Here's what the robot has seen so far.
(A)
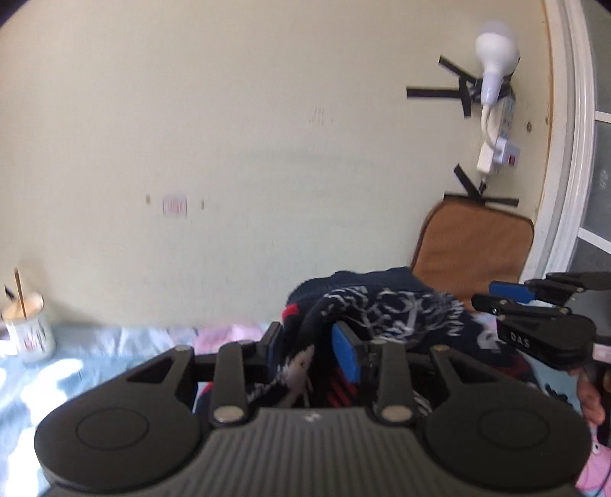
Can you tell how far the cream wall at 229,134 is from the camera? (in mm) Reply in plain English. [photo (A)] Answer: The depth at the cream wall at 229,134 is 318mm.
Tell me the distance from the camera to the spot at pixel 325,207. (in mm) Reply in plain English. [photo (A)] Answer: The spot at pixel 325,207 appears at a camera distance of 390mm.
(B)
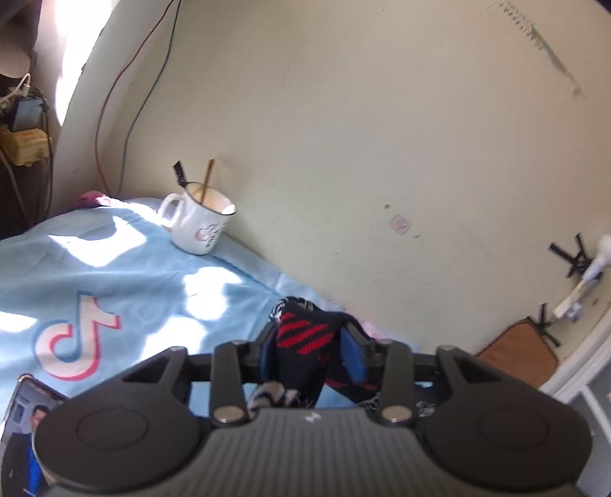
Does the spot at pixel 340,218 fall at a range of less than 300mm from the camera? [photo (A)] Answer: no
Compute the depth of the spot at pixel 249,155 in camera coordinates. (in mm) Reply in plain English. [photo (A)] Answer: From where the picture was taken, the spot at pixel 249,155 is about 336mm away.
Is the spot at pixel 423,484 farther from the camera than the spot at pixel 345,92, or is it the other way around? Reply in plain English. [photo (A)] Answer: Of the spot at pixel 423,484 and the spot at pixel 345,92, the one with the larger depth is the spot at pixel 345,92.
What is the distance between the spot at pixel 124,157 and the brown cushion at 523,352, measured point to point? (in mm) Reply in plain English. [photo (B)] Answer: A string stretched from the spot at pixel 124,157 to the brown cushion at 523,352 would measure 993mm.
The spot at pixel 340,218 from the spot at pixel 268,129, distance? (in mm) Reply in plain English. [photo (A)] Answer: The vector from the spot at pixel 340,218 to the spot at pixel 268,129 has a length of 160mm.
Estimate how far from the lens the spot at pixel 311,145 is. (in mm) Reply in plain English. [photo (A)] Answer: The camera sees the spot at pixel 311,145 at a depth of 350mm.
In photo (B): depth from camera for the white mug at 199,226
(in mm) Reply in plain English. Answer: In camera coordinates, the white mug at 199,226 has a depth of 390mm.
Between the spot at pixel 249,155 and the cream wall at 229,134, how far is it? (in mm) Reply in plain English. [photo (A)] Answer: The spot at pixel 249,155 lies at a distance from the cream wall at 229,134 of about 38mm.
